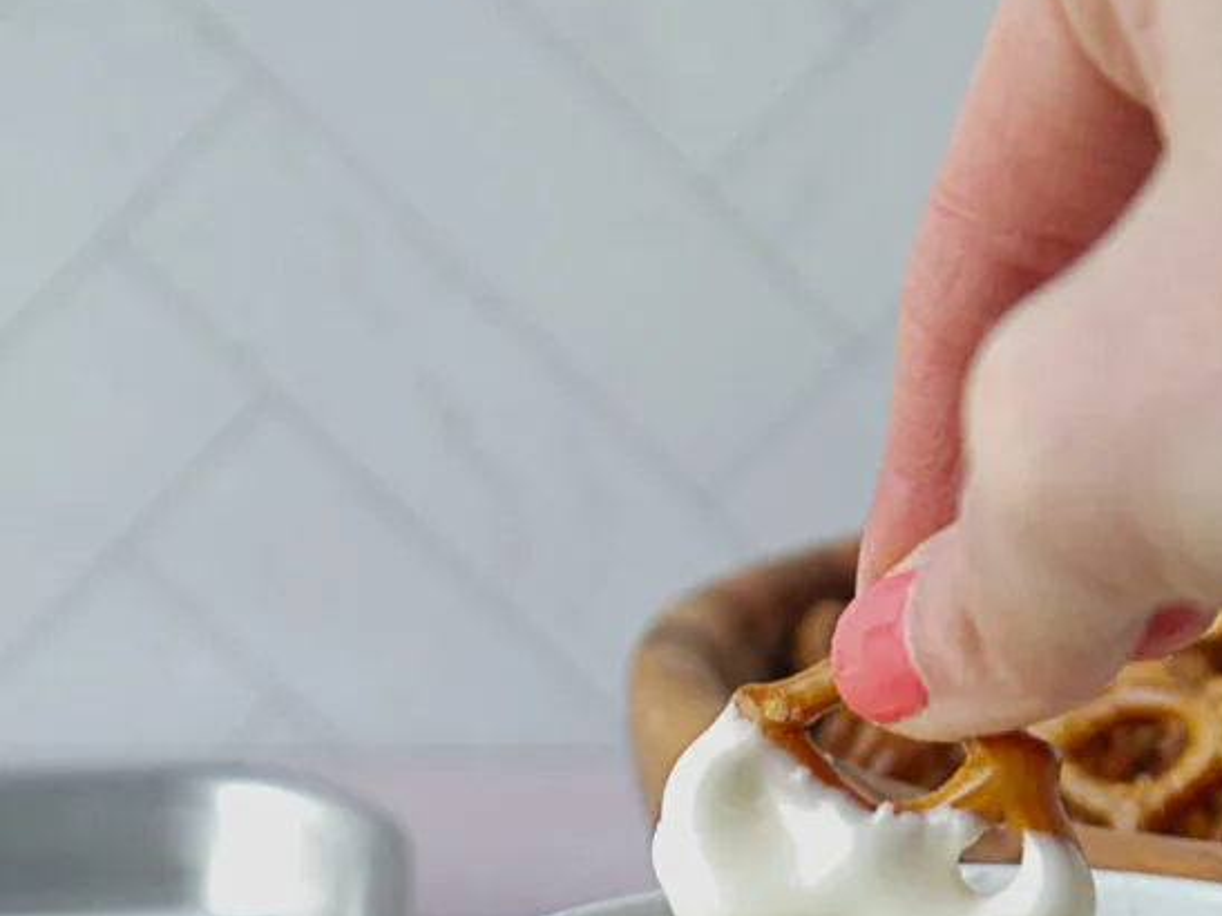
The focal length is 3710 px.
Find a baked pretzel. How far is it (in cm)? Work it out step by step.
Location: (966, 789)
Edges: (733, 695), (1064, 812)
Size in the image = √((1064 - 733)² + (812 - 695)²) = 351 px
Physical size ≈ 3.9 cm
Depth = focal length × physical size / size in the image = 3710 × 3.9 / 351 = 41.2 cm
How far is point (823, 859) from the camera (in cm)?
40.7
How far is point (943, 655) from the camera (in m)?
0.356
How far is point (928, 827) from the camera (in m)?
0.412
